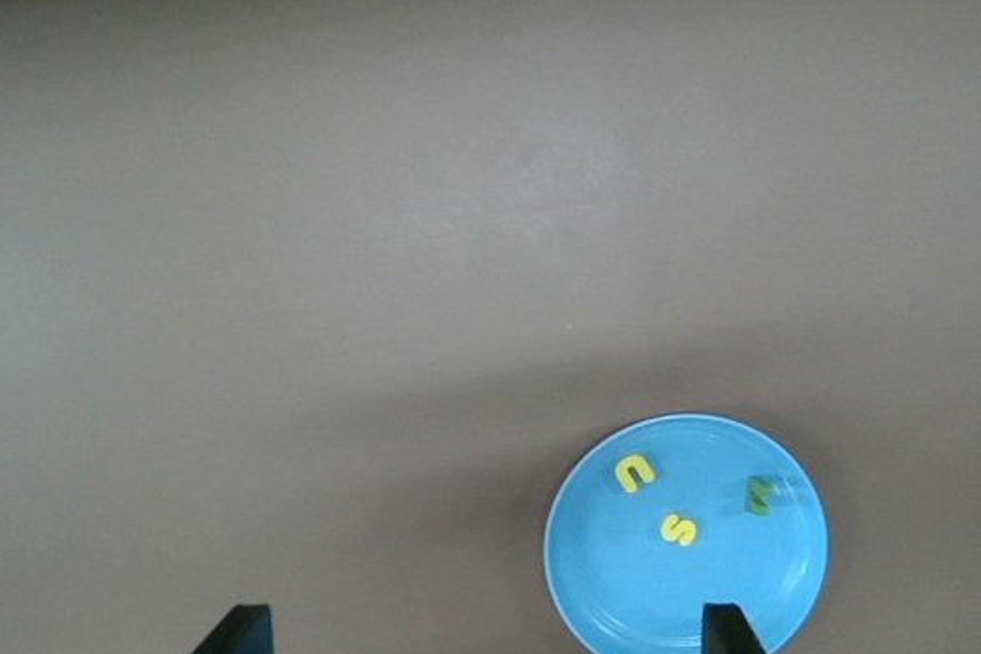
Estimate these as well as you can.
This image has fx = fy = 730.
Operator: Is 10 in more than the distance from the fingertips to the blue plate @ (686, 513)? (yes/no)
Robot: no
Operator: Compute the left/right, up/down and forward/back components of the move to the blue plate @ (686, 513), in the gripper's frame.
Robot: 4.7 in right, 3.6 in down and 13.9 in forward
